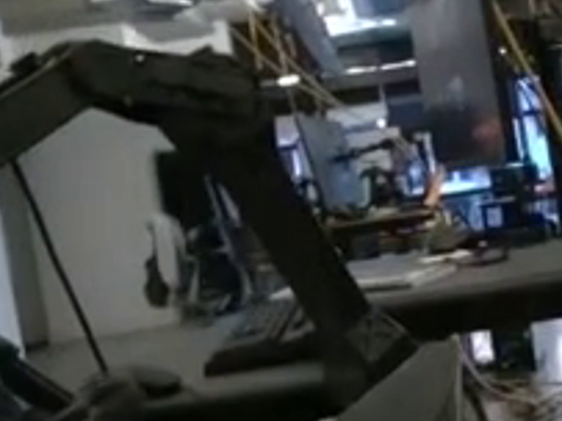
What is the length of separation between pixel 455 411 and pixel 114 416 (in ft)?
1.76

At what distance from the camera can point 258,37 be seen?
220.18 inches

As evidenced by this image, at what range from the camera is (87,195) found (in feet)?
18.23

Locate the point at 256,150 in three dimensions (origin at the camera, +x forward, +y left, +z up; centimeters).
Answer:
(68.2, 1.5, 4.4)

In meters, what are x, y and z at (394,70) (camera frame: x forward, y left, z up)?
(5.237, -0.669, 0.816)

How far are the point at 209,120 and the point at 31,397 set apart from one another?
0.903 ft

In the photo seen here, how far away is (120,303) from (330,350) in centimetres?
492.0

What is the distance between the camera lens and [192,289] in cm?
541.7

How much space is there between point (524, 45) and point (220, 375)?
0.74m

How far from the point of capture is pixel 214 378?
3.988ft

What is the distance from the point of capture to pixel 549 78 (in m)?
1.51

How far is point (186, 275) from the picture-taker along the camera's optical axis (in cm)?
546.2

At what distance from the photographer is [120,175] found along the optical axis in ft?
18.15

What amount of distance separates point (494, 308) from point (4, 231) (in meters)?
4.69

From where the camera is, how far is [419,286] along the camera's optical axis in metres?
1.20

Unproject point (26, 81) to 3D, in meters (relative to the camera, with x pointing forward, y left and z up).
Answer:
(0.612, 0.152, 0.080)

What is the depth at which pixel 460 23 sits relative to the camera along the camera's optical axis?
47.99 inches
